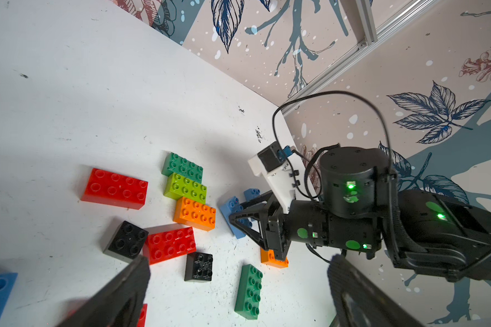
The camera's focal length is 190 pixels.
[request] In the camera's frame, with x right, y down, z forward, what is the (x, y, z) position of the smaller black square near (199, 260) in cm?
[reply] -5.2, 13.0, 25.1
